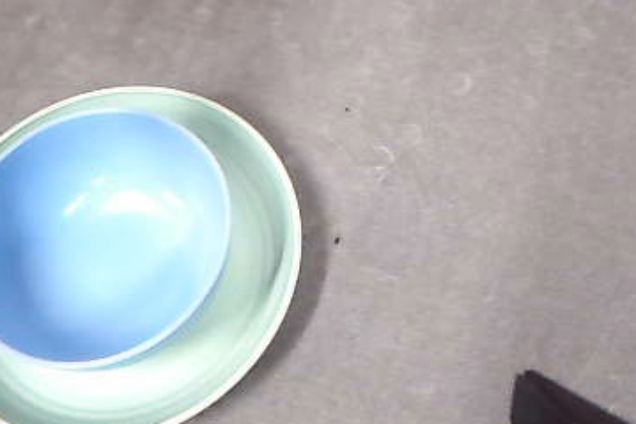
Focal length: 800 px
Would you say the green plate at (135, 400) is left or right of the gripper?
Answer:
Left.
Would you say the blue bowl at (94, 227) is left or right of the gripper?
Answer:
Left.
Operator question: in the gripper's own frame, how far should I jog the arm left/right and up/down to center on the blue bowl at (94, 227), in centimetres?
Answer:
Left: 6.8 cm, down: 9.8 cm.
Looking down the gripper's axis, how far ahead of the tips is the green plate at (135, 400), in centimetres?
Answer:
Around 23.0 cm.
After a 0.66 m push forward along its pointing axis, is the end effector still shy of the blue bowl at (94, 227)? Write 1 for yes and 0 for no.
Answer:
0
